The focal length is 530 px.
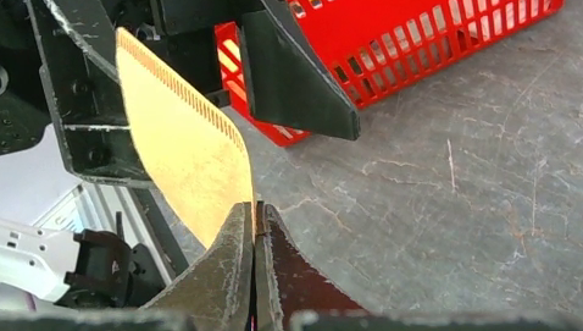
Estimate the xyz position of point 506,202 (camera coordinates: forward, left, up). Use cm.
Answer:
(53.3, -21.2, -3.6)

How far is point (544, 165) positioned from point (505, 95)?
0.326ft

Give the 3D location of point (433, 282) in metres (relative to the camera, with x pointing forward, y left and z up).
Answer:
(0.522, -0.137, -0.114)

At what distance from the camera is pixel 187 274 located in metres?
0.094

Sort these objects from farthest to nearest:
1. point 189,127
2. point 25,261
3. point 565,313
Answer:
point 25,261 > point 565,313 > point 189,127

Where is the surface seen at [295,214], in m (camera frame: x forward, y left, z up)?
(0.639, -0.004, -0.059)

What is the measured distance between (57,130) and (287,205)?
0.451 metres

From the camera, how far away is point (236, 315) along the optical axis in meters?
0.075

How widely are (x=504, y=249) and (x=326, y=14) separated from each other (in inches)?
11.27

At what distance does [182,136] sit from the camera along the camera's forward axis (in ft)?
0.496

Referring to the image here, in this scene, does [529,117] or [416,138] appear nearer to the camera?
[529,117]

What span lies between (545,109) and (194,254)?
0.445m

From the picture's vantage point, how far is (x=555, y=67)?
23.17 inches

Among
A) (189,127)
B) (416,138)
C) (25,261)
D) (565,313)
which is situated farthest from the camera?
(416,138)

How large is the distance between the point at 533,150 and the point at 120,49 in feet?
1.631

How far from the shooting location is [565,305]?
0.462m

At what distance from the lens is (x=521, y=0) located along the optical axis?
588 mm

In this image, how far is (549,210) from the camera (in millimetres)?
510

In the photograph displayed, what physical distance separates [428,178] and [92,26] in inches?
17.98

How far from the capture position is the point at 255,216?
0.428 feet

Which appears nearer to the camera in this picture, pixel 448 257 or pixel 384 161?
pixel 448 257

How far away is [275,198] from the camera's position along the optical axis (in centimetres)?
66.7

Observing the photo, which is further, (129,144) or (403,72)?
(403,72)
